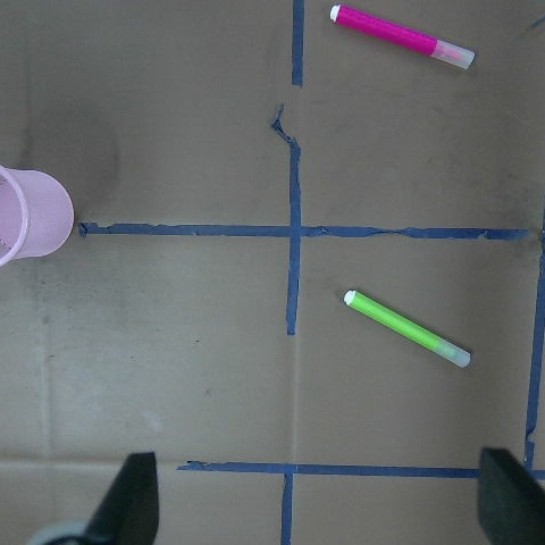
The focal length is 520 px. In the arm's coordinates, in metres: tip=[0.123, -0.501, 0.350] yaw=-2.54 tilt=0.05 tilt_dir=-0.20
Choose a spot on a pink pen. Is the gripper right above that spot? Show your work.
Pink pen: at (345, 16)
Where the gripper would land: (302, 311)
Error right in the picture ≈ 0.041 m
Error up in the picture ≈ 0.267 m
Picture right, in the arm's axes = (cos(yaw), sin(yaw)) = (cos(-2.54), sin(-2.54)) = (-0.824, -0.566)
Picture up, in the arm's axes = (-sin(yaw), cos(yaw)) = (0.566, -0.824)
Move = error right × picture right + error up × picture up = 0.041 × (-0.824, -0.566) + 0.267 × (0.566, -0.824) = (0.117, -0.243) m
Target = tip + move = (0.123, -0.501) + (0.117, -0.243) = (0.240, -0.744) m
Length of the move = √(0.117² + (-0.243)²) = 0.270 m
Lined up (within 0.02 m)? 0.270 ≥ 0.02, so no
